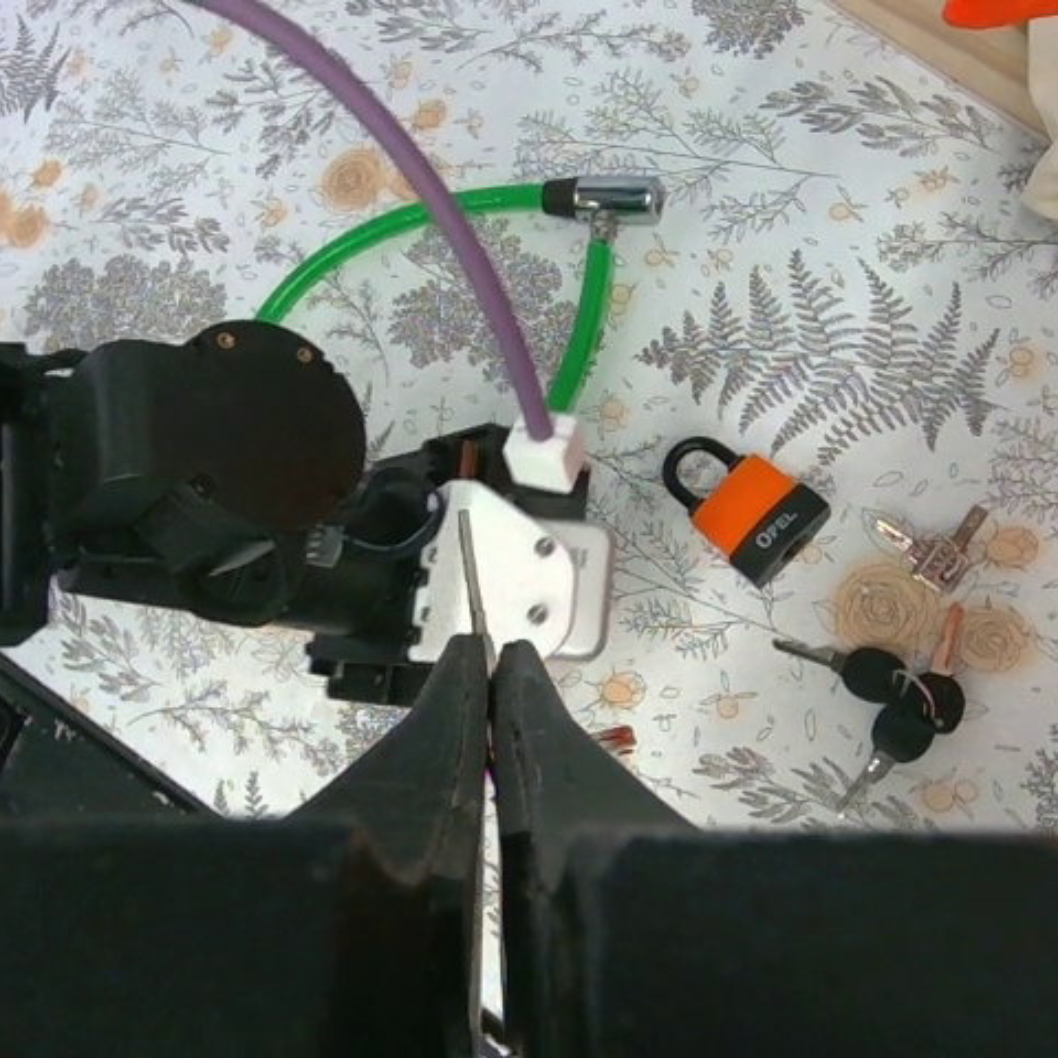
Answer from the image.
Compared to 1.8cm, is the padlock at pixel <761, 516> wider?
yes

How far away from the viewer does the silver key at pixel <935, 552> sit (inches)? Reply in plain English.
Relative to the camera, the silver key at pixel <935, 552> sits at a depth of 15.7in.

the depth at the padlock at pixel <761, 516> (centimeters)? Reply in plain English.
In camera coordinates, the padlock at pixel <761, 516> has a depth of 40.5cm.

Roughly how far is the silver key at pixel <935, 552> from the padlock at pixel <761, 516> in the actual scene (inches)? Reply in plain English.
The 3D distance between the silver key at pixel <935, 552> and the padlock at pixel <761, 516> comes to 2.9in.

